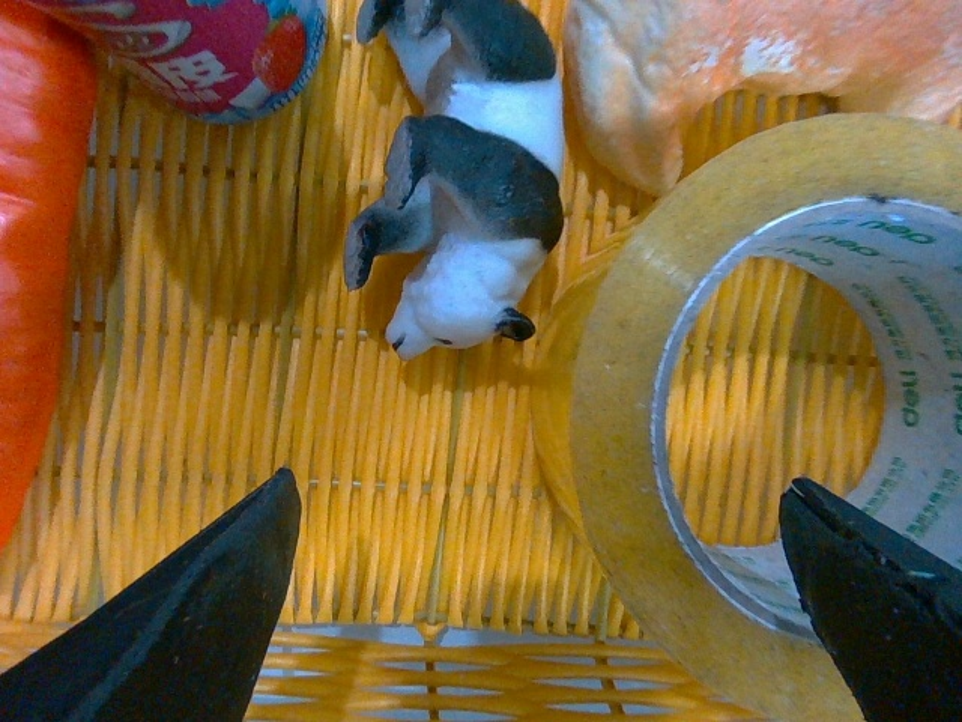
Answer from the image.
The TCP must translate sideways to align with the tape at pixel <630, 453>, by 17mm right.
